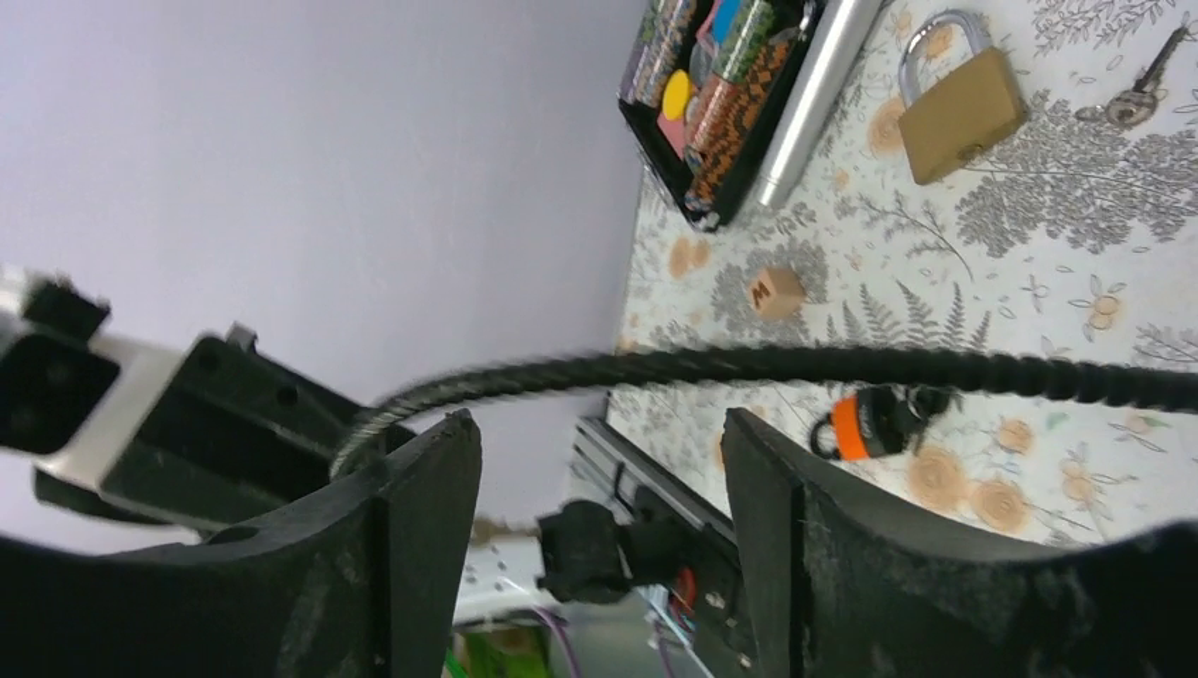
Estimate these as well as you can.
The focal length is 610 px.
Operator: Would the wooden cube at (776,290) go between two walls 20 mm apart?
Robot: No
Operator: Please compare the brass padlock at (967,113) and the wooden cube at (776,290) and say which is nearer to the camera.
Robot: The brass padlock
